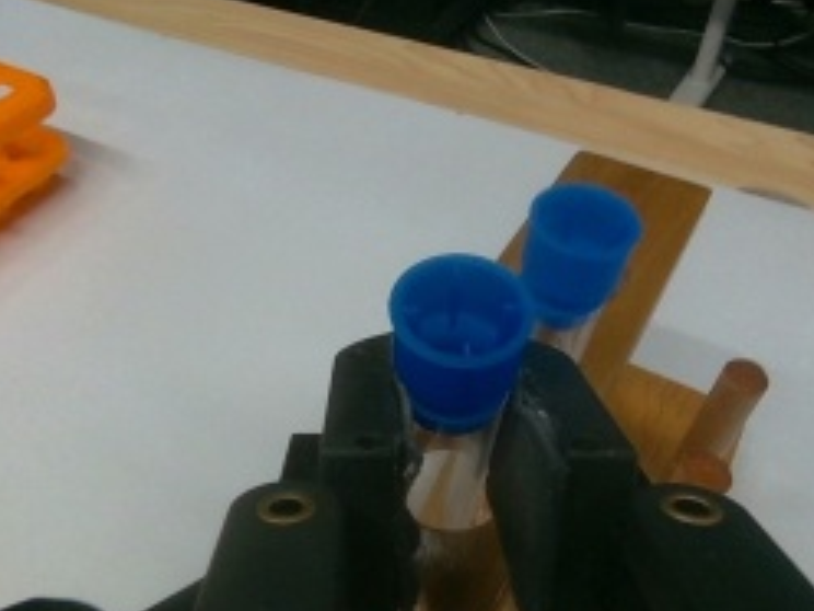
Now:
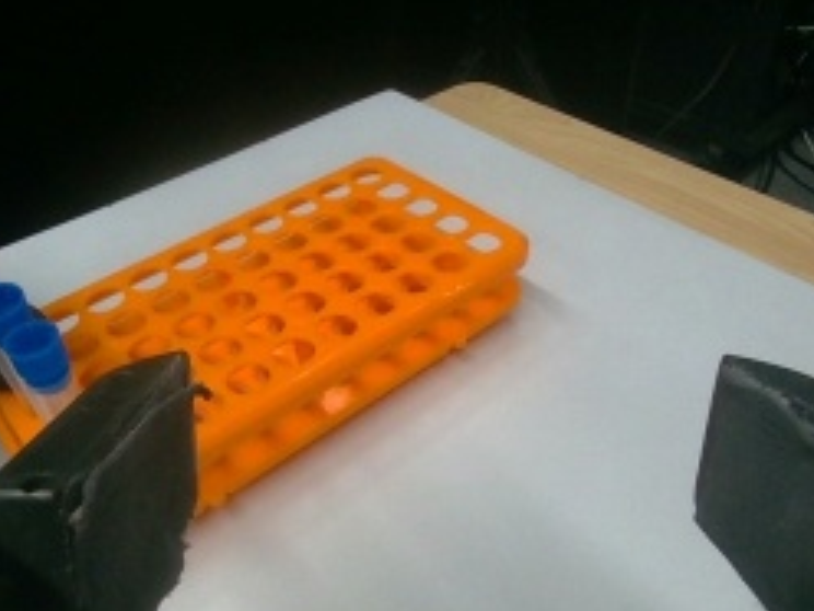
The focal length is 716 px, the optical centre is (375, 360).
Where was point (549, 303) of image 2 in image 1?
[117, 161]
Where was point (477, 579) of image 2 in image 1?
[11, 452]
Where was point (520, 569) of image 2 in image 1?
[60, 428]
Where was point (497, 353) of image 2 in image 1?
[53, 219]
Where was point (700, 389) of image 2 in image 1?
[269, 208]
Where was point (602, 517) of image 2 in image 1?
[156, 353]
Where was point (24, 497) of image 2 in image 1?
on the gripper
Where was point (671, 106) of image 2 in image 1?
[352, 3]
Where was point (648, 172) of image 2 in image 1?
[246, 25]
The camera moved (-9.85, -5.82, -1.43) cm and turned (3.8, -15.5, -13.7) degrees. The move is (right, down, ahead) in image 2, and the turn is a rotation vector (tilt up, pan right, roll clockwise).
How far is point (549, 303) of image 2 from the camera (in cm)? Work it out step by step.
Same point in image 1: (117, 161)
Lens distortion: small
Corrected for the turn = (117, 161) rotated by (-3.8, 15.5, 13.7) degrees = (366, 190)
Disparity in x = 366 - 549 = -183 px
Pixels from centre = 366 - 375 = -9 px
Depth = (focal length * move right - pixels from centre * move ahead) / disparity = (716 * (-9.85) - (-9) * (-1.43)) / (-183) = (-7052.6 - 12.87) / (-183) = -7065.47 / (-183) = 38.6 cm
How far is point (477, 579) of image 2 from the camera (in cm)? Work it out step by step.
Same point in image 1: (11, 452)
Lens distortion: small
Corrected for the turn = (11, 452) rotated by (-3.8, 15.5, 13.7) degrees = (212, 430)
Disparity in x = 212 - 477 = -265 px
Pixels from centre = 212 - 375 = -163 px
Depth = (focal length * move right - pixels from centre * move ahead) / disparity = (716 * (-9.85) - (-163) * (-1.43)) / (-265) = (-7052.6 - 233.09) / (-265) = -7285.69 / (-265) = 27.5 cm
